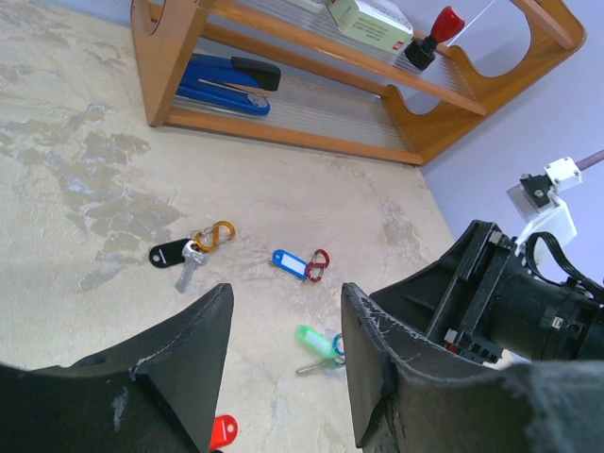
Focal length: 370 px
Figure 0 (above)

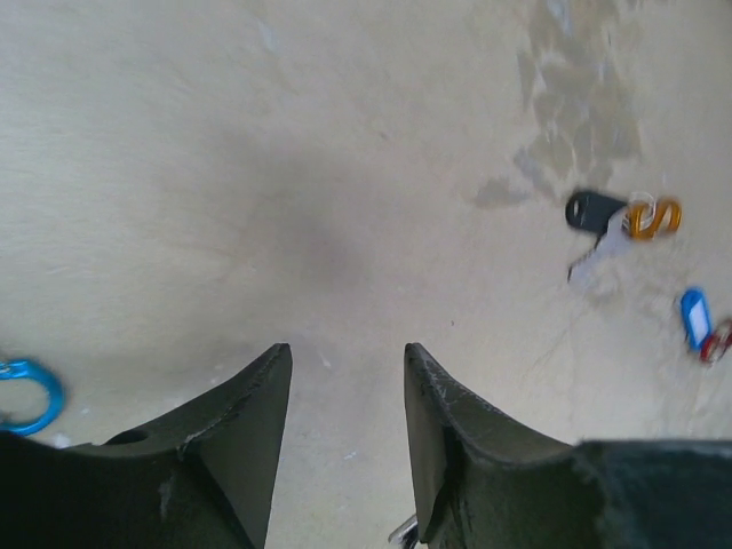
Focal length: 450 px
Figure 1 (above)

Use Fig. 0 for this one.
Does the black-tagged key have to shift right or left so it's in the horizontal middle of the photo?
right
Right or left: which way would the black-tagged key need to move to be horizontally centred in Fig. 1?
left
